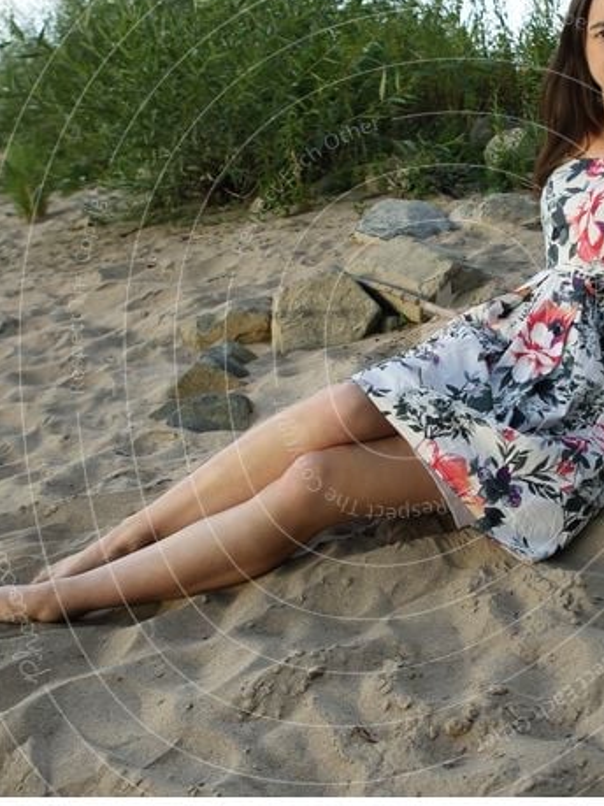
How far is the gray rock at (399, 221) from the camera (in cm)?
525.8
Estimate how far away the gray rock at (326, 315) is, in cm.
447.7
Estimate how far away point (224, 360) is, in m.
4.391
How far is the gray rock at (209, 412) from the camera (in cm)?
403.9
